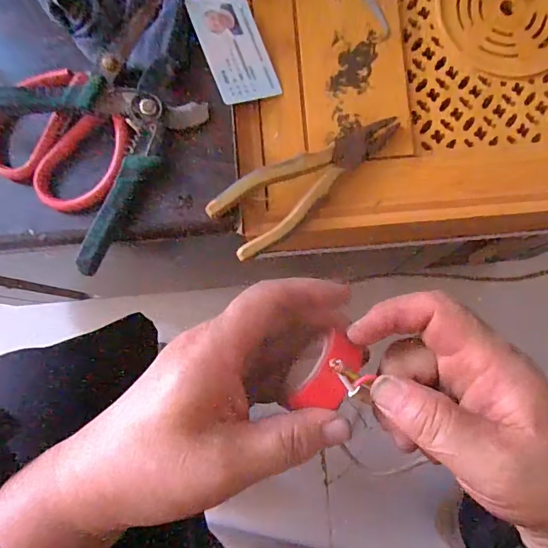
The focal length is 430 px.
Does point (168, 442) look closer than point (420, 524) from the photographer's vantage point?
Yes

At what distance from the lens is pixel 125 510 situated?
18.3cm

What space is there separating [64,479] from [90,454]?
0.01 m

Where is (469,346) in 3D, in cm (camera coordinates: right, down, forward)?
(9.0, 3.4, 18.9)

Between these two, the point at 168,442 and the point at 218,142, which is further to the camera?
the point at 218,142

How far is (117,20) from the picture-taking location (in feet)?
1.22

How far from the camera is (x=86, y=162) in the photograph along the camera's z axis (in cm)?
37.1

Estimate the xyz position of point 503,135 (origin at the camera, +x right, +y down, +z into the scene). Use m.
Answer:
(0.202, -0.121, 0.373)

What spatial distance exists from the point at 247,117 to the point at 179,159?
7.0 centimetres

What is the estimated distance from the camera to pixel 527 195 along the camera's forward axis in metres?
0.37

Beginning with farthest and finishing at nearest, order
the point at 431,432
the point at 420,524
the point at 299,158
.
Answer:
the point at 420,524 > the point at 299,158 > the point at 431,432

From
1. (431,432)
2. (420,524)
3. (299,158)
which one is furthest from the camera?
(420,524)

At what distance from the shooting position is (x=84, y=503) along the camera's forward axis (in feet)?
0.60

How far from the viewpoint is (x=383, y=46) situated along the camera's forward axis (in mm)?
386

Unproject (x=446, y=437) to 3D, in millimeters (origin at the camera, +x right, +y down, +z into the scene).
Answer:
(74, 70, 174)

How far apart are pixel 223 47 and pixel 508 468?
1.196 feet

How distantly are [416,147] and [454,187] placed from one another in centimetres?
4.8

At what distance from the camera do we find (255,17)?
1.297 ft

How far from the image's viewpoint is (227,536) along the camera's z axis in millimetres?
653

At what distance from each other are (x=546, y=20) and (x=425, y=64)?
11.7 cm

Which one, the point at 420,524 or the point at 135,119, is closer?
the point at 135,119

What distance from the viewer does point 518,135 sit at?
372 millimetres

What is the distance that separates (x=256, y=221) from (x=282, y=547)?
55.5 cm
